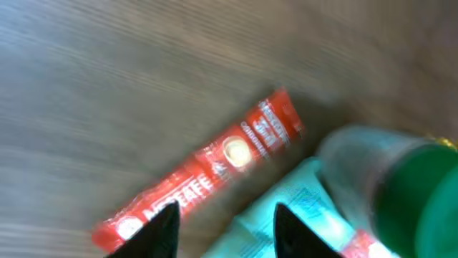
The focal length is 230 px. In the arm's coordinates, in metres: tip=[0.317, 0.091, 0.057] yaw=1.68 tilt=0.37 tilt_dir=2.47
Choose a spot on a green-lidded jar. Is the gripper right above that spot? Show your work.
Green-lidded jar: pixel (390, 170)
Going straight down, the gripper lands at: (201, 163)
Gap right in the picture ≈ 0.092 m
Gap up in the picture ≈ 0.008 m (measured in the arm's xy plane; from this camera angle, the point appears below the landing spot)
Picture right, in the arm's axes = (cos(yaw), sin(yaw)) = (cos(1.68), sin(1.68)) = (-0.109, 0.994)
Picture up, in the arm's axes = (-sin(yaw), cos(yaw)) = (-0.994, -0.109)
Move = gap right × picture right + gap up × picture up = 0.092 × (-0.109, 0.994) + 0.008 × (-0.994, -0.109) = (-0.018, 0.091) m
Target = tip + move = (0.317, 0.091) + (-0.018, 0.091) = (0.299, 0.182) m
Distance to move = √((-0.018)² + 0.091²) = 0.093 m
Lined up (within 0.02 m)? 0.093 ≥ 0.02, so no
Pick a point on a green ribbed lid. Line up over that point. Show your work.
Green ribbed lid: pixel (416, 218)
Going straight down, the gripper lands at: (201, 163)
Gap right in the picture ≈ 0.088 m
Gap up in the picture ≈ -0.009 m
Picture right, in the arm's axes = (cos(yaw), sin(yaw)) = (cos(1.68), sin(1.68)) = (-0.109, 0.994)
Picture up, in the arm's axes = (-sin(yaw), cos(yaw)) = (-0.994, -0.109)
Move = gap right × picture right + gap up × picture up = 0.088 × (-0.109, 0.994) + (-0.009) × (-0.994, -0.109) = (-0.001, 0.088) m
Target = tip + move = (0.317, 0.091) + (-0.001, 0.088) = (0.316, 0.179) m
Distance to move = √((-0.001)² + 0.088²) = 0.088 m
Lined up before moving (within 0.02 m)? 0.088 ≥ 0.02, so no
